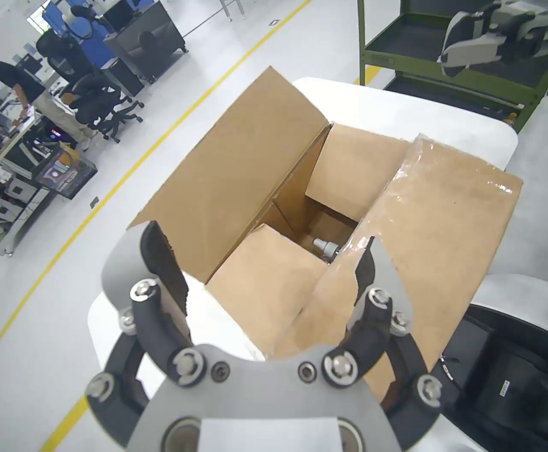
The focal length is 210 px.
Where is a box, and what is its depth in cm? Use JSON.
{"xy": [239, 171], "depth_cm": 29.4}
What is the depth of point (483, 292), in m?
0.51
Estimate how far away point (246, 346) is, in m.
0.38
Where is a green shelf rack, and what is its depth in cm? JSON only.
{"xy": [386, 42], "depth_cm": 81.7}
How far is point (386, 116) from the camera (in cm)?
47.5
